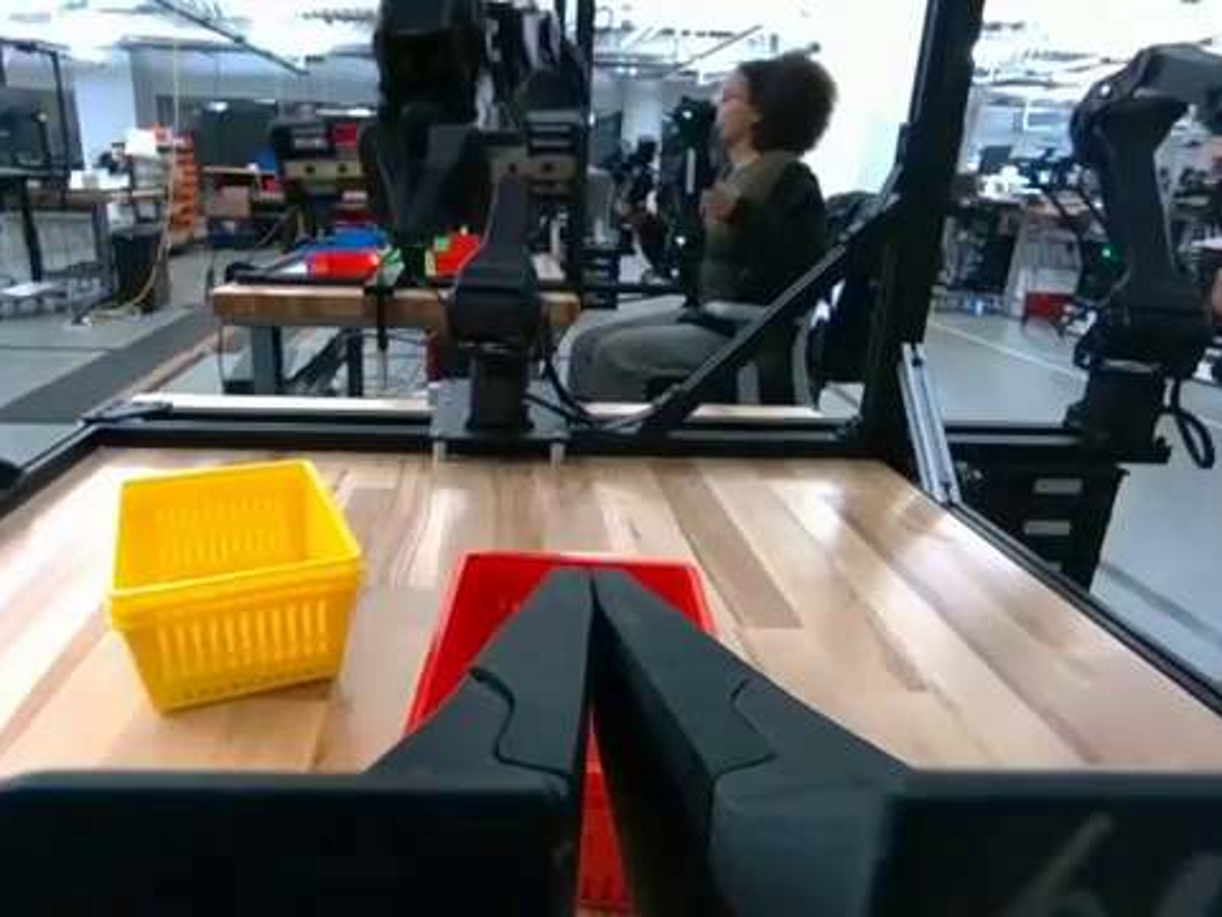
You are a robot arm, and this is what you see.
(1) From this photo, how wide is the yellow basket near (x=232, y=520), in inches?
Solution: approx. 4.5 in
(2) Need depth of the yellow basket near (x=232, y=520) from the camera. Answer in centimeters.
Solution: approx. 51.7 cm
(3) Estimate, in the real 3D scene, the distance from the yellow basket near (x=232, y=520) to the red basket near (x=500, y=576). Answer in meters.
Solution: approx. 0.203 m
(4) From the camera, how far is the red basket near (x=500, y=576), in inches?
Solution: approx. 16.1 in
